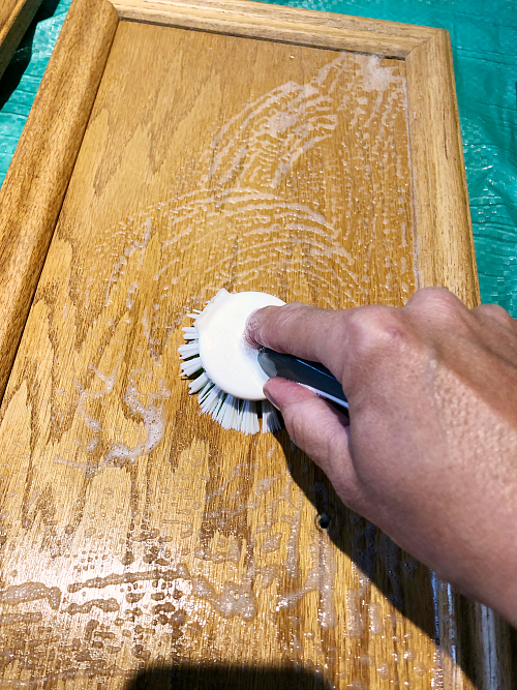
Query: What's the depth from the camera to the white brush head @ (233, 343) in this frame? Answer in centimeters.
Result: 33.6 centimeters
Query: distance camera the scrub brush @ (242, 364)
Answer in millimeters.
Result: 331 millimeters
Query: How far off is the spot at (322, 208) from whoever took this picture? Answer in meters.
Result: 0.388 meters
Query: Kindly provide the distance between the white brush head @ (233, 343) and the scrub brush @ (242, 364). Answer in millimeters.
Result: 12 millimeters
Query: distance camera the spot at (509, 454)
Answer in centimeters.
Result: 22.0 centimeters
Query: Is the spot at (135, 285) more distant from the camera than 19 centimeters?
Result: Yes
